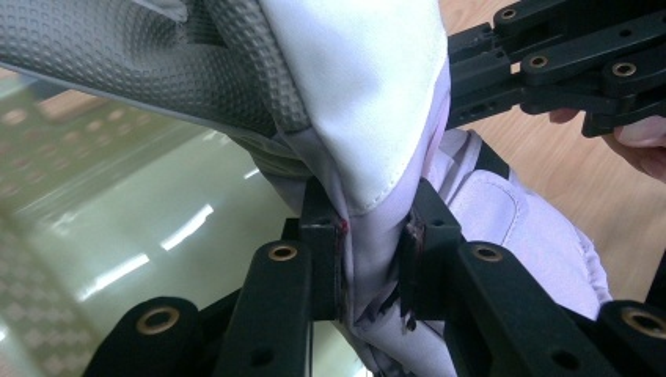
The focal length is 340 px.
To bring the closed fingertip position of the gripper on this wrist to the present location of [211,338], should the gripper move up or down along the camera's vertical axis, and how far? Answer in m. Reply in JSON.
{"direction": "down", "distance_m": 0.021}

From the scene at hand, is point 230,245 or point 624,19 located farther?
point 230,245

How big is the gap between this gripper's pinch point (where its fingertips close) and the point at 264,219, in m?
0.161

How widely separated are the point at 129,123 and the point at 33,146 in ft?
0.186

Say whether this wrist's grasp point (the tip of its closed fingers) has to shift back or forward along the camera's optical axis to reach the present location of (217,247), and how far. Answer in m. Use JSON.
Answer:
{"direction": "forward", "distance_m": 0.129}

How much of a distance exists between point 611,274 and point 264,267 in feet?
1.263

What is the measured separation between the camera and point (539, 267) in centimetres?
10.4

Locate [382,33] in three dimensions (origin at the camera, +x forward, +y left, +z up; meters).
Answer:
(0.072, -0.010, 0.033)

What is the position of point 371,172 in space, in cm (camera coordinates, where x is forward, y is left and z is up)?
(7.6, -0.8, 0.4)

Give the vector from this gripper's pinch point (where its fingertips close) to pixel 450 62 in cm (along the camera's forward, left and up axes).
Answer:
(1.8, -3.6, 5.7)

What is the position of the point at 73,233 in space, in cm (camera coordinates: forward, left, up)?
(22.3, 17.2, -2.9)

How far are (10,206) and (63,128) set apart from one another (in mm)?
59

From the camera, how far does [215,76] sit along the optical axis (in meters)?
0.082

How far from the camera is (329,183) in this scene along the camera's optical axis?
80 mm

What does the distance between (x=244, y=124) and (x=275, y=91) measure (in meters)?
0.022

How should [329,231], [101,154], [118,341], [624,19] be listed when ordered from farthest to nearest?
[101,154] > [624,19] > [329,231] > [118,341]

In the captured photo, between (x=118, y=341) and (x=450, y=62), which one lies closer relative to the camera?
(x=118, y=341)

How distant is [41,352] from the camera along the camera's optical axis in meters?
0.175

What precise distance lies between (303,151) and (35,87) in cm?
19.3

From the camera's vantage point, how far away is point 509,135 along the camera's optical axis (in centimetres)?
36.6

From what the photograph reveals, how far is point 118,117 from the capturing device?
23.3 centimetres

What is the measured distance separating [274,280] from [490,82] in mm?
104

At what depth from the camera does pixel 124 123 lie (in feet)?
0.787

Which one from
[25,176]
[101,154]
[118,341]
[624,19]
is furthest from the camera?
[101,154]

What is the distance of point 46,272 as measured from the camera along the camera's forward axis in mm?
206

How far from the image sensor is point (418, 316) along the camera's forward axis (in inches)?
3.16
